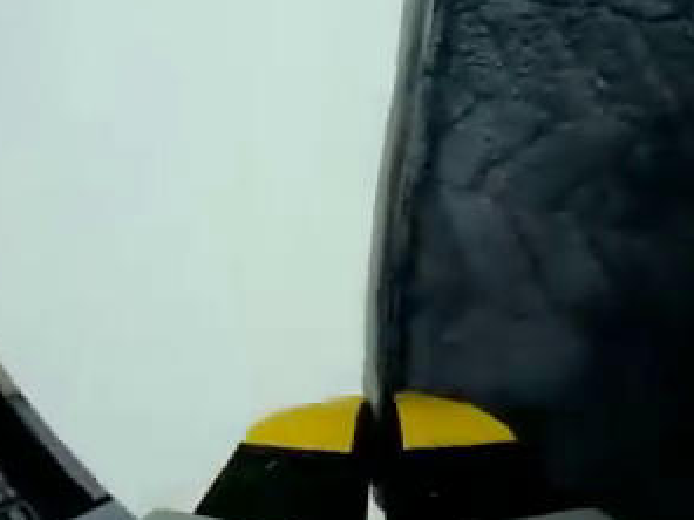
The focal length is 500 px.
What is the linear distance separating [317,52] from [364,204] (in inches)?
1.89

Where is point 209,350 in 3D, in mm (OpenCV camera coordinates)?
(-52, 36, 186)

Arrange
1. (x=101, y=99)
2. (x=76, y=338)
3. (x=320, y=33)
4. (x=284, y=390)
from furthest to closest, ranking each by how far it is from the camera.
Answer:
(x=76, y=338) > (x=101, y=99) > (x=284, y=390) > (x=320, y=33)

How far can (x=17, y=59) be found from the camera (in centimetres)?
26.3

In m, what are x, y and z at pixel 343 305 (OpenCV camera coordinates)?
(-0.001, 0.014, 0.148)

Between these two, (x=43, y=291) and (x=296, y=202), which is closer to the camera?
(x=296, y=202)

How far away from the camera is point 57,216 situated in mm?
243

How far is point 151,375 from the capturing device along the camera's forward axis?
0.695ft

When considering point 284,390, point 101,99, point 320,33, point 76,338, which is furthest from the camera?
point 76,338

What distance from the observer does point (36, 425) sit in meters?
1.760

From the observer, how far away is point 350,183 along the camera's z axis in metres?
0.140

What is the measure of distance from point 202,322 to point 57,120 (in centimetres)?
15.0

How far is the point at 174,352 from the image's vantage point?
199 millimetres

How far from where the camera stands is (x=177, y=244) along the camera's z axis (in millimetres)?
186

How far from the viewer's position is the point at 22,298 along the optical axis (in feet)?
0.964

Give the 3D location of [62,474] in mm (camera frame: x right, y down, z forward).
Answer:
(-1090, 876, 1576)

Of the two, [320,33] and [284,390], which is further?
[284,390]

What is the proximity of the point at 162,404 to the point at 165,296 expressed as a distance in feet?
0.179

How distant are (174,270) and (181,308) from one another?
0.049ft

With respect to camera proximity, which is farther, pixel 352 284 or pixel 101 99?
pixel 101 99

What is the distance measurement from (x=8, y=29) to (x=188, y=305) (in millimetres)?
274

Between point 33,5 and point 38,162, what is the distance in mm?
107

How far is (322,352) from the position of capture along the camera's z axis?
15.6cm
